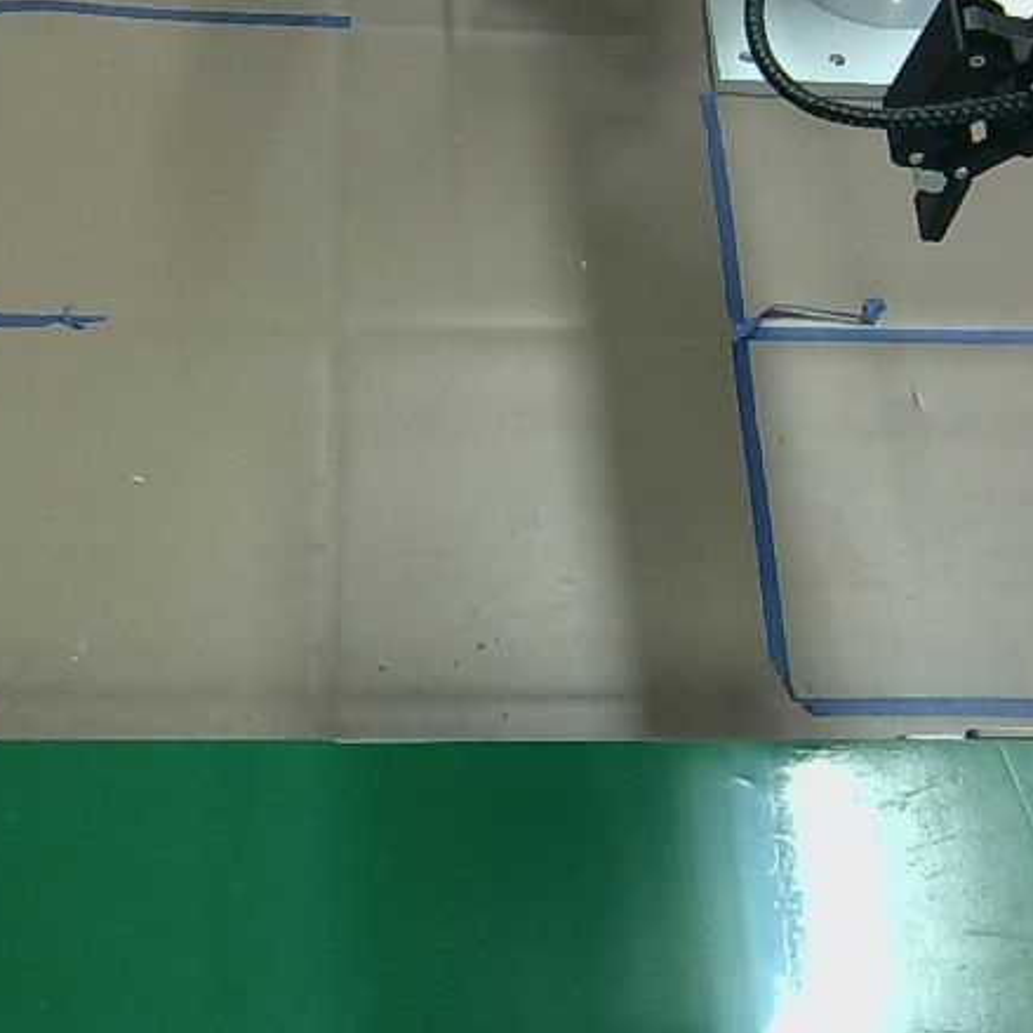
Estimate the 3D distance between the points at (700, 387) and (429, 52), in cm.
30.5
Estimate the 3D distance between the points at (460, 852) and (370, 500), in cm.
23.3
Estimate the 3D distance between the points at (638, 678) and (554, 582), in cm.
7.1
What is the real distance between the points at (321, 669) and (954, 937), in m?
0.338
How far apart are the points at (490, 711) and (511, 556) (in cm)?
9.2
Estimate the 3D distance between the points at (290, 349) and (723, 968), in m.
0.433
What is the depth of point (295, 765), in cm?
76.5
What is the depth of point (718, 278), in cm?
100.3
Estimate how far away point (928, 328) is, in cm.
99.0
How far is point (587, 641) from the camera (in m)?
0.882
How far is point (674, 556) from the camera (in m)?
0.907
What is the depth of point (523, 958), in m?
0.727
